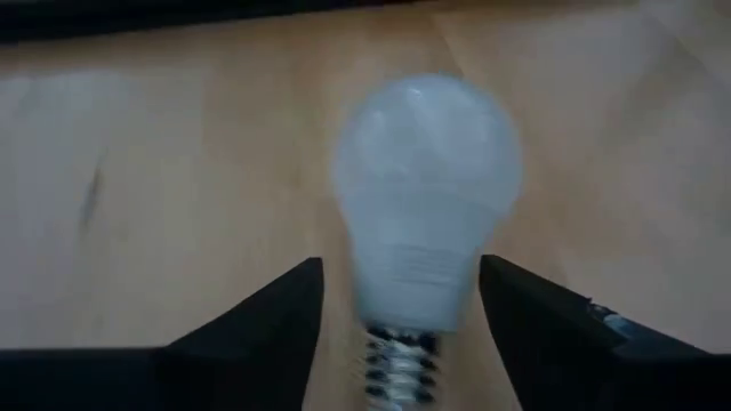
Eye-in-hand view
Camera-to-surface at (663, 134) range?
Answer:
Estimated at 163mm.
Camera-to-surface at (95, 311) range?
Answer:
Estimated at 123mm.
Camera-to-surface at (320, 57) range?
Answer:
Estimated at 191mm.
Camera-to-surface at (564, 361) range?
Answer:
Estimated at 68mm.
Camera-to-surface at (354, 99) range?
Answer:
Estimated at 175mm.
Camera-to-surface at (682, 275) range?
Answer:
Estimated at 129mm.
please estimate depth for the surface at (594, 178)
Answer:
It's about 150mm away.
